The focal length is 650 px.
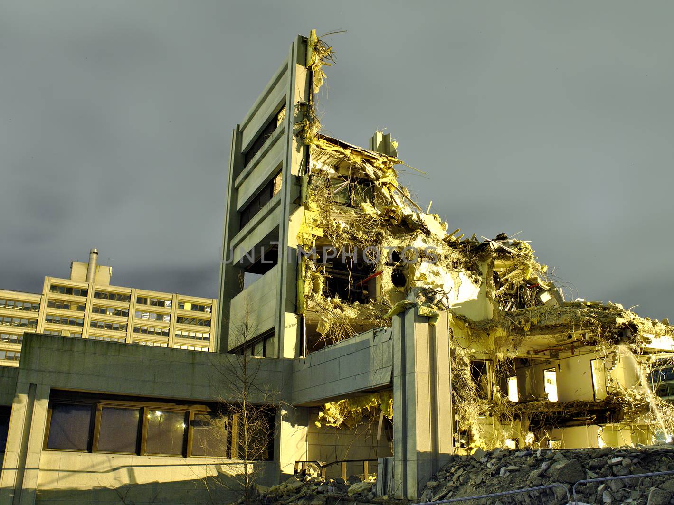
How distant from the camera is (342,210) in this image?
29.8m

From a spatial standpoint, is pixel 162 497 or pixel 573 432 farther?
pixel 573 432

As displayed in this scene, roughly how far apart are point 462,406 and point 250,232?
1345cm

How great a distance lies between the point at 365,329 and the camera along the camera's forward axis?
2896 centimetres

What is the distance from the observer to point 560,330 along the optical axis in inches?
1240

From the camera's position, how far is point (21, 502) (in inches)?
788

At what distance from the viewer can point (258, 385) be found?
24.6 meters

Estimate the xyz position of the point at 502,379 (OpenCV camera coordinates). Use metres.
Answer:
(9.03, 6.95, 35.97)

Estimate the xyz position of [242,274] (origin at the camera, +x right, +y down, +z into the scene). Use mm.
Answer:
(-5166, 1205, 35701)

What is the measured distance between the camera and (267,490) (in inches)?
857

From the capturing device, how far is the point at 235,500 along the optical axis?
22.6m

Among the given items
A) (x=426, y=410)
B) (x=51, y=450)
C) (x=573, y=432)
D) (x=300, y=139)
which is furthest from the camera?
(x=573, y=432)

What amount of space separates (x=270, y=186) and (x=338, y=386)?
46.1 feet

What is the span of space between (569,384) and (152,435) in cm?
2276

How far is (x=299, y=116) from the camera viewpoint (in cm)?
3015

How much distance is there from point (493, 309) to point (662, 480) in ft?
68.8

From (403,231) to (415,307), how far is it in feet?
43.3

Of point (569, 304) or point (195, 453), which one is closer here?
point (195, 453)

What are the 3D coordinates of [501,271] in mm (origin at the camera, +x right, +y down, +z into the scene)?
(8919, 1017, 35714)

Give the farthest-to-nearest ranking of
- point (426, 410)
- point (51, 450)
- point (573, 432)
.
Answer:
point (573, 432), point (51, 450), point (426, 410)

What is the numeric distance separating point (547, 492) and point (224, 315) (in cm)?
2344

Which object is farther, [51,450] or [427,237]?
[427,237]

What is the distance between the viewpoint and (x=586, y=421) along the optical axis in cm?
3522
